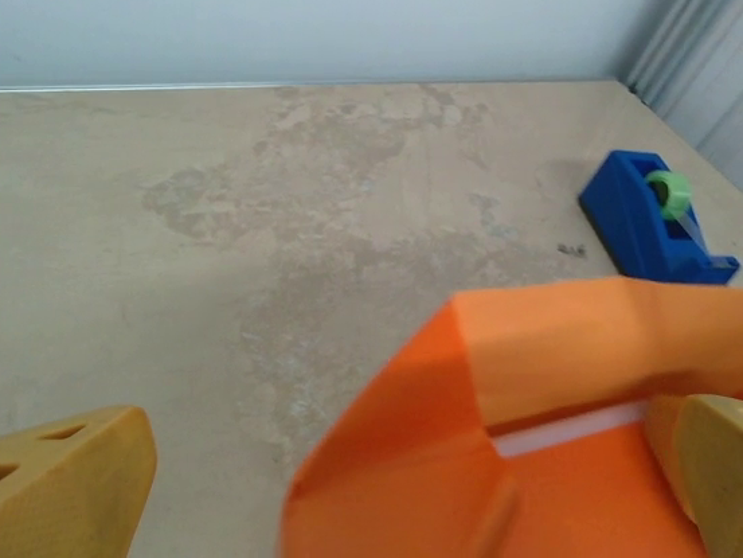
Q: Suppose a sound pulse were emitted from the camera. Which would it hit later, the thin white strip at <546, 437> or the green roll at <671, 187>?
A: the green roll
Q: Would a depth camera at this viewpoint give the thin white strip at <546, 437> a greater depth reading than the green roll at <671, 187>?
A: no
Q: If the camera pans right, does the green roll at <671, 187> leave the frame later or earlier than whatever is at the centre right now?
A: later
